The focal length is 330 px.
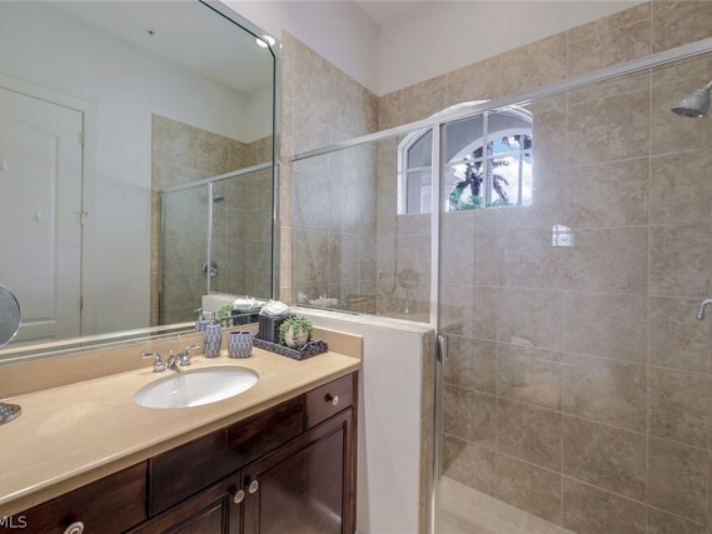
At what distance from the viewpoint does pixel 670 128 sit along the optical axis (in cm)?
147

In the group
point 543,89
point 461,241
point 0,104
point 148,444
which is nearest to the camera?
point 148,444

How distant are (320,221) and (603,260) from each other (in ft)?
4.74

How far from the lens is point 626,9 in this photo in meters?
1.66

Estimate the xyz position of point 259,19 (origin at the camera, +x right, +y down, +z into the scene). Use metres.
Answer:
(-0.49, -1.26, 1.65)

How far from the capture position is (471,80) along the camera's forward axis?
2.11 meters

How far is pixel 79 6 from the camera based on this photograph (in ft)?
3.47

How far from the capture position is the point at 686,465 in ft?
4.78

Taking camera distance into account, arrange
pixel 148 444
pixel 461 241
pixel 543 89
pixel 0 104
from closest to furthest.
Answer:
pixel 148 444 → pixel 0 104 → pixel 543 89 → pixel 461 241

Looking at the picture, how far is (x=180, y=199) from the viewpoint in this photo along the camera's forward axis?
4.39 feet

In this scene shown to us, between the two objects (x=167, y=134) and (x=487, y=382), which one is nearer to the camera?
(x=167, y=134)

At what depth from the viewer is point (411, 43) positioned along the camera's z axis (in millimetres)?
2356

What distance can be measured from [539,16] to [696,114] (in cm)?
117

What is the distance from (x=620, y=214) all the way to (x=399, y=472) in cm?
150

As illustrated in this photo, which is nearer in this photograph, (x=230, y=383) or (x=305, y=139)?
(x=230, y=383)

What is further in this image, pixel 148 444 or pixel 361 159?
pixel 361 159

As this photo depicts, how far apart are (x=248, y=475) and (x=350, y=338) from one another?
641mm

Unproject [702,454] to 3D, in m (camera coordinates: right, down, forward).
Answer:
(1.41, 0.77, 1.43)

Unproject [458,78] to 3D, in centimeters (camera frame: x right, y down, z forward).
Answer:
(65, -121, 215)

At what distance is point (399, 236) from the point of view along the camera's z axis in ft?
6.80

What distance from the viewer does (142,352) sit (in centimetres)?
119

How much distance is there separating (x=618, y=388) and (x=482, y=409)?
64 cm

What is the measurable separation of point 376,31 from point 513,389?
261 cm
